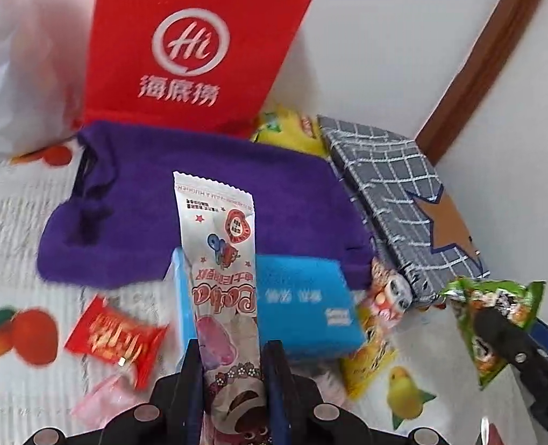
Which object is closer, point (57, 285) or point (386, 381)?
point (57, 285)

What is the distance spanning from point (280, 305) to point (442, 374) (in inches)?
10.19

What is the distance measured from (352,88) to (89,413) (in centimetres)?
62.5

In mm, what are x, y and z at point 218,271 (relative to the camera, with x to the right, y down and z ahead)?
(-19, 17, 115)

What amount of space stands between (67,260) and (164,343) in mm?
106

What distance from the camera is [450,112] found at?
645mm

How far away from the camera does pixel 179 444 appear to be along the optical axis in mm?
60

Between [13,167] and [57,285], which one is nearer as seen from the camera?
[57,285]

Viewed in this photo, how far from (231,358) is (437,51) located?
2.286 ft

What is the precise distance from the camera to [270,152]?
0.461m

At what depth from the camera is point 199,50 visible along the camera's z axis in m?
0.338

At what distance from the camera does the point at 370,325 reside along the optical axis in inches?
11.25

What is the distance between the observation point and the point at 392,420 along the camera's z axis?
27.1 cm

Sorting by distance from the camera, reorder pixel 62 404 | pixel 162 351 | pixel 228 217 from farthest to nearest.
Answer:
pixel 162 351 > pixel 62 404 > pixel 228 217

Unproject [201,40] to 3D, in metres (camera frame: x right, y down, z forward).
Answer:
(-0.074, -0.210, 0.329)

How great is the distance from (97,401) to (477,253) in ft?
1.980

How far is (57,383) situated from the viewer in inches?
7.22

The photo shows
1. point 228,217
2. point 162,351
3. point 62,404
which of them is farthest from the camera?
point 162,351

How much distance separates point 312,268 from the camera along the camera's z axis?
0.933 feet

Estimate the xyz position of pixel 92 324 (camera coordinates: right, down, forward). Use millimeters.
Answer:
(-137, 75, 215)

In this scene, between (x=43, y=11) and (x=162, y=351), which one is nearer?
(x=162, y=351)

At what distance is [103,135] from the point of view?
35.0cm

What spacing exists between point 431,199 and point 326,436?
591mm
